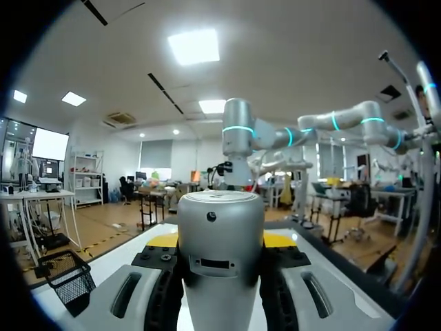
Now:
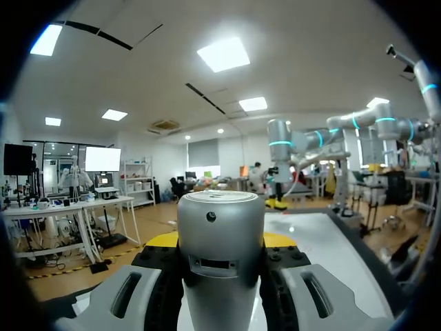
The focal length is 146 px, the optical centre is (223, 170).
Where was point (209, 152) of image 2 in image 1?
[162, 153]
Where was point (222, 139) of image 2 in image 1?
[177, 141]
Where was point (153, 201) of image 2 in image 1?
[101, 200]
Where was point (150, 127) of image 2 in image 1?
[106, 119]
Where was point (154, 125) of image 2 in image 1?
[109, 117]
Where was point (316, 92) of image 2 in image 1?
[282, 101]
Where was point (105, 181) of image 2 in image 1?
[50, 170]
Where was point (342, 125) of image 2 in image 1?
[317, 125]
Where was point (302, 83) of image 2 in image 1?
[270, 90]
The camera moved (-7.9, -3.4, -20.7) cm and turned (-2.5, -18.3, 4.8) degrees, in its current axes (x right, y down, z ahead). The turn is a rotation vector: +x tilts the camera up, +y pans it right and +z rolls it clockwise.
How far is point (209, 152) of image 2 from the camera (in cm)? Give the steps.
Same point in image 1: (162, 153)
Lens distortion: too large to triangulate
Estimated depth: about 586.2 cm
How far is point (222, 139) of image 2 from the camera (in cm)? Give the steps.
Same point in image 1: (177, 141)
Lens distortion: small
With the camera's turn undone = (177, 141) rotated by (2.5, 18.3, -4.8) degrees = (222, 138)
Shift in y = 138 - 139 = -1 px, too small to triangulate
Estimated depth: about 569.6 cm
